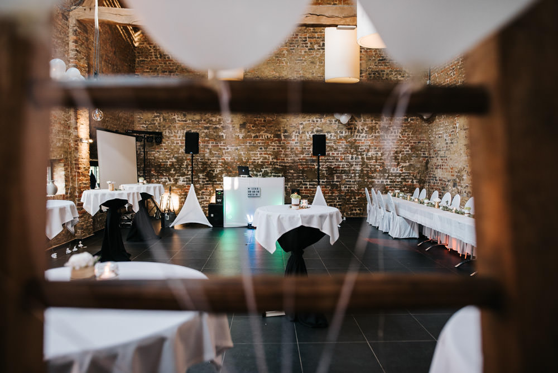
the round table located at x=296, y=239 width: 82 cm
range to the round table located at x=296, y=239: 388 cm
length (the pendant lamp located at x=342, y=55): 61 cm
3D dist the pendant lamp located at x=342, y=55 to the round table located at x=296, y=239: 203 cm
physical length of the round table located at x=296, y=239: 130 cm
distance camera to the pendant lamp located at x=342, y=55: 402 cm
